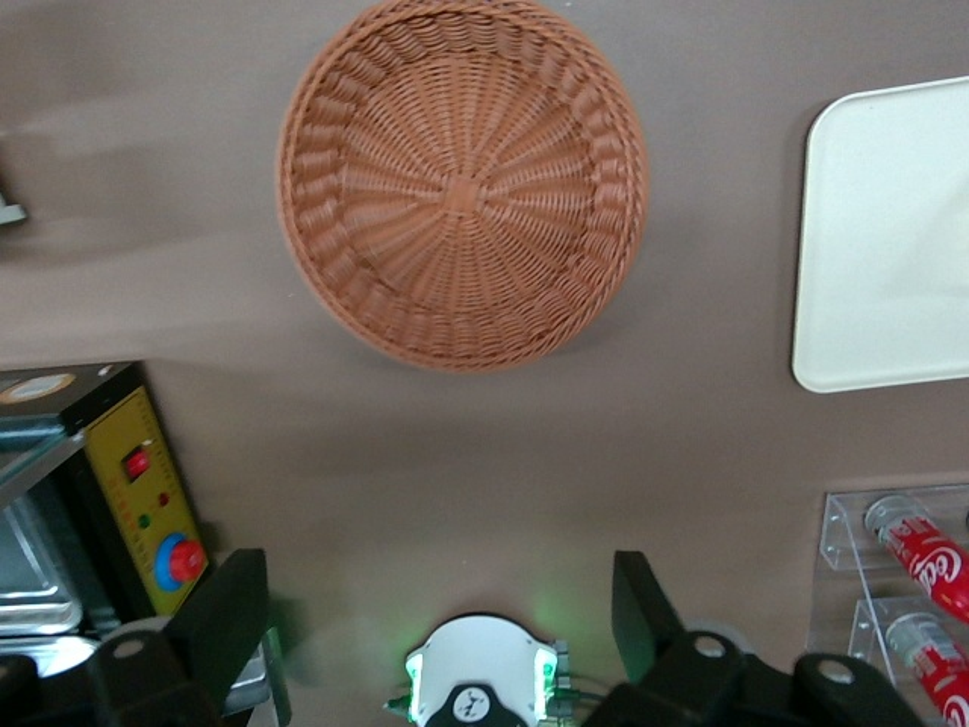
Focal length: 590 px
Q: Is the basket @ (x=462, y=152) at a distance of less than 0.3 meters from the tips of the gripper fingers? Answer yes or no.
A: No.
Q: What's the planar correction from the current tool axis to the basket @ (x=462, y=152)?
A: Left: 0.008 meters and up: 0.178 meters.
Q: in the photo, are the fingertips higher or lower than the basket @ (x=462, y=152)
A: Lower.
